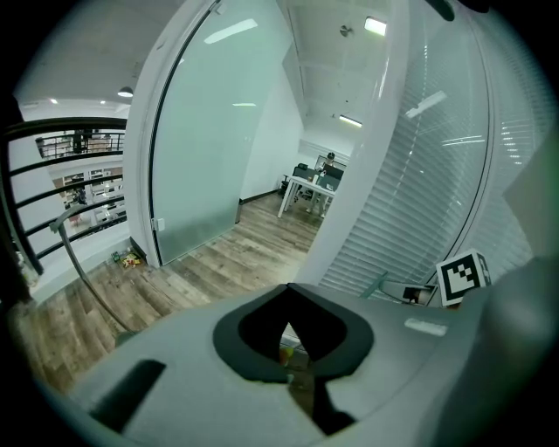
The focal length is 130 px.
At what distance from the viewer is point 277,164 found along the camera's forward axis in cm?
319.8

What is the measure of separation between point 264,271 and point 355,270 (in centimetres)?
91.5

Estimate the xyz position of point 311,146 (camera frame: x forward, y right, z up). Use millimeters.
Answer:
(4359, 1015, 2737)

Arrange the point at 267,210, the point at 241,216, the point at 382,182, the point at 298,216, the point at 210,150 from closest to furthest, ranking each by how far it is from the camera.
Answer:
the point at 382,182, the point at 210,150, the point at 241,216, the point at 267,210, the point at 298,216

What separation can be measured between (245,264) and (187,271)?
1.600ft

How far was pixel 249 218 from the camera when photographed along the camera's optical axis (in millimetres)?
1931

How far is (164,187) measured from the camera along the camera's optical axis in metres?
0.620

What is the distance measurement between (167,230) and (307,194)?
4.355 meters

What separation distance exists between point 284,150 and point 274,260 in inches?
116.93

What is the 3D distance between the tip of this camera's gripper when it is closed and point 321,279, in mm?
326

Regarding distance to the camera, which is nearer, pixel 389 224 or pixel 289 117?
pixel 389 224

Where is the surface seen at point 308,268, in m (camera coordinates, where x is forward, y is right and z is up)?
(0.384, 0.077, -0.143)

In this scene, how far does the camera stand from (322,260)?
1.187 ft

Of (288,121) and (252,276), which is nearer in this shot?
(252,276)

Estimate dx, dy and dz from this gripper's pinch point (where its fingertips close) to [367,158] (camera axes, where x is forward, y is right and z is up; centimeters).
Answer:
(14.4, 18.3, 19.7)

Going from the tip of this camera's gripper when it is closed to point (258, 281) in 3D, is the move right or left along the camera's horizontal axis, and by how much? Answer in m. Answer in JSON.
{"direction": "left", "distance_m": 0.215}

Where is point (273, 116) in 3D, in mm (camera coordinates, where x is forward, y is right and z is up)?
(2164, -186, 2044)

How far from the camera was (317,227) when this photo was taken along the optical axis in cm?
252.3

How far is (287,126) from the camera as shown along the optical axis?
282.1cm

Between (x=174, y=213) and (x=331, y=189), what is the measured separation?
243.7 centimetres

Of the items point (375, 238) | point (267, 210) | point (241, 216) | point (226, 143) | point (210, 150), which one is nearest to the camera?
point (375, 238)

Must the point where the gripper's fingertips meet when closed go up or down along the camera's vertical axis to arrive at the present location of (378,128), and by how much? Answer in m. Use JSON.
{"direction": "up", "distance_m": 0.266}

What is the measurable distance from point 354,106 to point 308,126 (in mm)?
1680

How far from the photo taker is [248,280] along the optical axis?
38.86 inches

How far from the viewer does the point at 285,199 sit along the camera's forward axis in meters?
2.271

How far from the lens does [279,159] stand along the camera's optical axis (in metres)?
3.158
